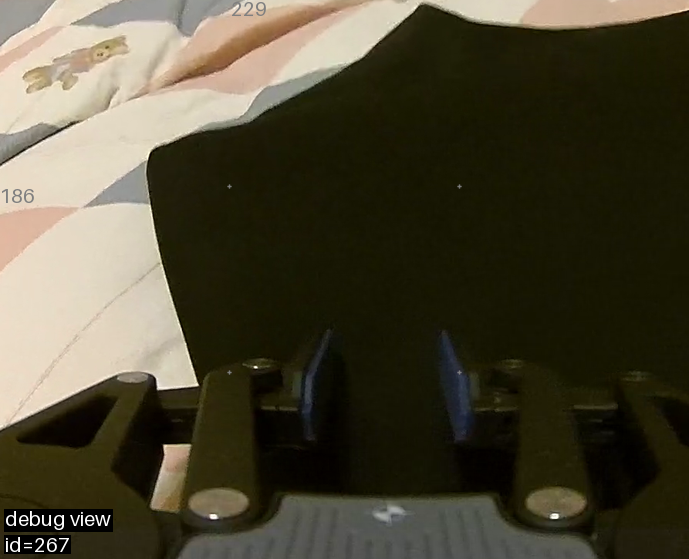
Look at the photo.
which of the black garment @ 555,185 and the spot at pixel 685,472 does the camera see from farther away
The black garment @ 555,185.
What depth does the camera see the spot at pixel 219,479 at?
Approximately 2.8in.
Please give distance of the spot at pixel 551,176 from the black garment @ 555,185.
Approximately 0.2in.
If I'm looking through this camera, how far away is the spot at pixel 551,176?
Approximately 7.9in.
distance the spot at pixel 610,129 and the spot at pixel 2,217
Approximately 11.1in.
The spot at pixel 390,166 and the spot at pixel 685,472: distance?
Approximately 6.6in.
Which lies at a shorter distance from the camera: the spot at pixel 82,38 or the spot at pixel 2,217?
The spot at pixel 2,217.
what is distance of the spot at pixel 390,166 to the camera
Approximately 8.3in.
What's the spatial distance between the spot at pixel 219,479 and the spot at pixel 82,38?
Approximately 15.9in.
